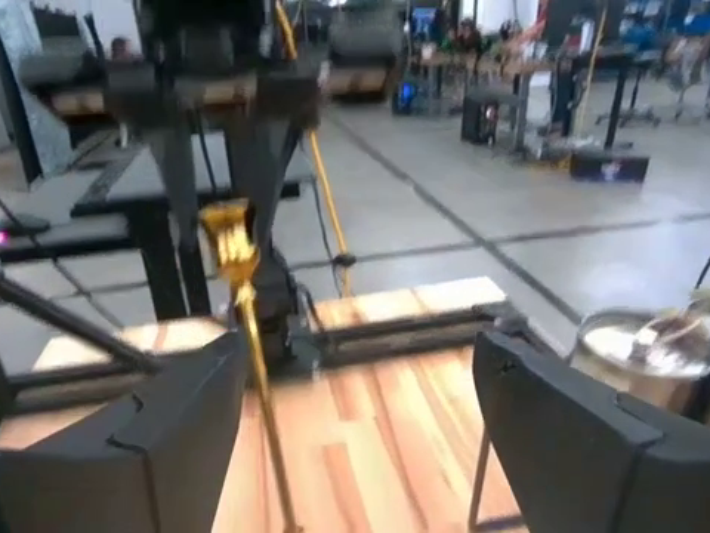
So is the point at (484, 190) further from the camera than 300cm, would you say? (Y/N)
Y
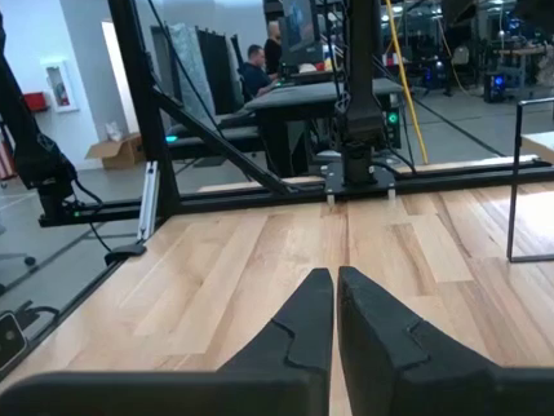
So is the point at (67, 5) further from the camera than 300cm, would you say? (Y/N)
Y
